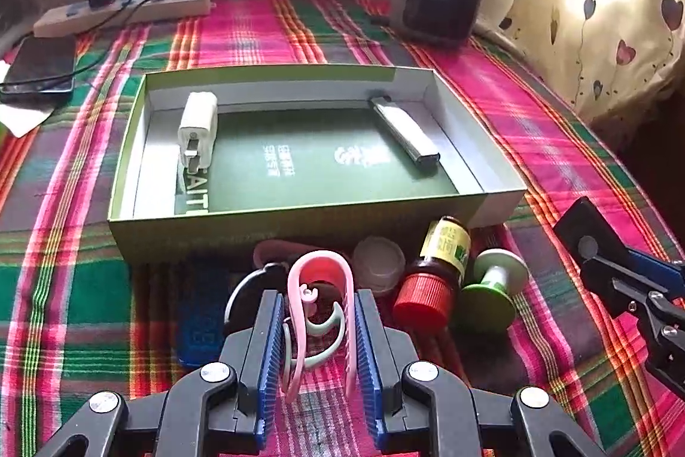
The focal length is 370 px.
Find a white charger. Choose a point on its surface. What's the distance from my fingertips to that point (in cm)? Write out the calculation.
Where the fingertips would meet: at (312, 302), depth: about 13.1 cm
White charger: at (197, 129), depth: about 20.7 cm
Ahead = object depth - fingertip depth = 20.7 - 13.1 = 7.6 cm
Right of the fingertips: about -6.8 cm
Down from the fingertips: about -8.0 cm
Total distance = sqrt(ahead^2 + right^2 + down^2) = sqrt(7.6^2 + (-6.8)^2 + (-8.0)^2) = 13.0 cm
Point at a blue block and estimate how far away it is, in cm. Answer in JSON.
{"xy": [201, 320], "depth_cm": 15.2}
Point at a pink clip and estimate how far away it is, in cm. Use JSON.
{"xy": [298, 305], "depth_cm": 11.2}
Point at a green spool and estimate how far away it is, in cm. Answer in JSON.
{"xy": [492, 290], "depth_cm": 15.8}
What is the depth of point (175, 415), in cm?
6.1
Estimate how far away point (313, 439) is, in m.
0.134
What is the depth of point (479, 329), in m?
0.174
